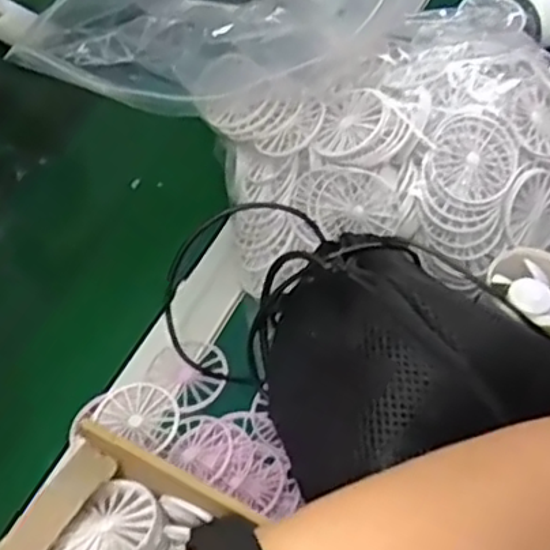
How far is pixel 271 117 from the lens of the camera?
1.652 feet

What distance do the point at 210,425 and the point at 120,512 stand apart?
8.2 cm

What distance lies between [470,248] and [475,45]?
0.454 ft

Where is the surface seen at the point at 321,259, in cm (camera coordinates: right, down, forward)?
(2.6, -0.9, 43.6)

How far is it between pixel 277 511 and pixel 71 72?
0.926ft

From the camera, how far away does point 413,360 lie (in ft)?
1.229

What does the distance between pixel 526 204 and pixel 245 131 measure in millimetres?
181

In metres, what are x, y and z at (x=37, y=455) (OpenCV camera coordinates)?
(-0.182, 0.138, 0.615)

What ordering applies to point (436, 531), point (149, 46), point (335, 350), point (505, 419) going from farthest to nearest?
point (149, 46)
point (335, 350)
point (505, 419)
point (436, 531)

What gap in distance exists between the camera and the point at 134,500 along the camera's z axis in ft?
1.344

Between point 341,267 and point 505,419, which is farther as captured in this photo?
point 341,267

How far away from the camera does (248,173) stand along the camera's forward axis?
0.514 meters

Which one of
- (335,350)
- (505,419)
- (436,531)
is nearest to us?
(436,531)

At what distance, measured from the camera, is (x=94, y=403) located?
47.8 cm

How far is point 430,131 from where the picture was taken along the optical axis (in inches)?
17.75

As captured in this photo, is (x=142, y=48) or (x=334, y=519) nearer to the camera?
(x=334, y=519)

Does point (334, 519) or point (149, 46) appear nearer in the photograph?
point (334, 519)

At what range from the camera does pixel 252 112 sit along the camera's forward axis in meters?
0.506

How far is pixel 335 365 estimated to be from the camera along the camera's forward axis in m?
0.411

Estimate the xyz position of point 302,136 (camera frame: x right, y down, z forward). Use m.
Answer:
(0.017, -0.086, 0.488)

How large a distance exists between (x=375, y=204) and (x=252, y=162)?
90 millimetres

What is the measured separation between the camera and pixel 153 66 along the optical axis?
55.3 centimetres

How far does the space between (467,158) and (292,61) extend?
0.466ft
